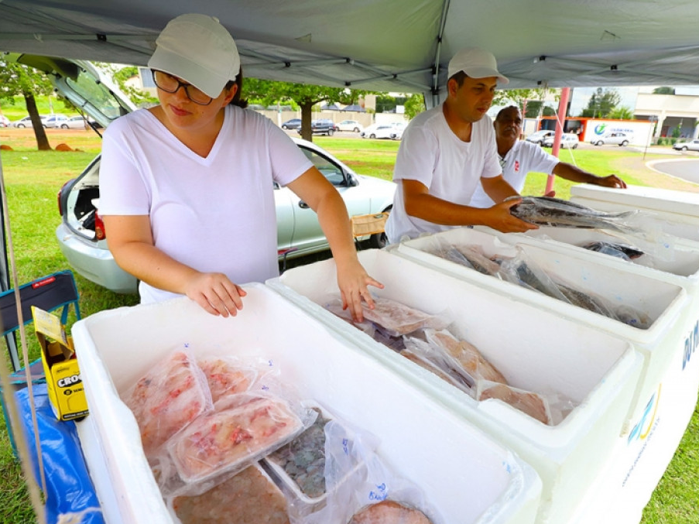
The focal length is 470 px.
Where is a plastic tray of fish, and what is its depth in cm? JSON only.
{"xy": [303, 464], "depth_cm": 74.3}
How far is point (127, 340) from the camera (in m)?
0.858
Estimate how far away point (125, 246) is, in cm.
96.5
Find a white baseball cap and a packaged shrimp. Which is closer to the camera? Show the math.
White baseball cap: pixel (197, 53), depth ≈ 92.4 cm
Packaged shrimp: pixel (231, 439), depth ≈ 74.1 cm
Depths: 74.1 < 92.4
Closer: packaged shrimp
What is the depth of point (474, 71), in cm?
158.4
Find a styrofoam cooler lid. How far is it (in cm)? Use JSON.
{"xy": [673, 201], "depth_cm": 181.6}
